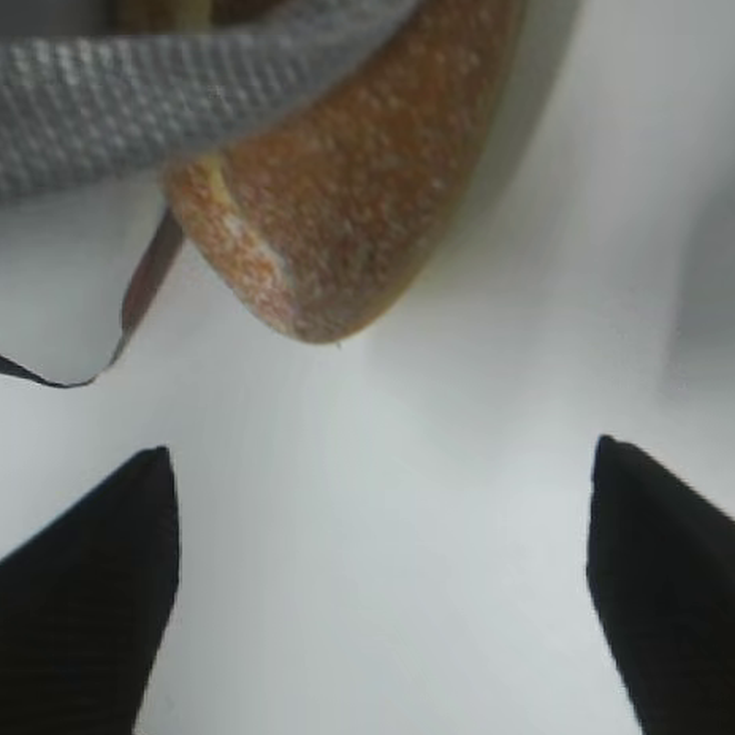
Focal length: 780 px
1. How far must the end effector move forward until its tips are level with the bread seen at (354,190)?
1.8cm
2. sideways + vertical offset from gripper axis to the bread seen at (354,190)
0.4cm left, 4.4cm up
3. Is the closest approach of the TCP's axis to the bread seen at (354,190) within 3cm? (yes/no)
no
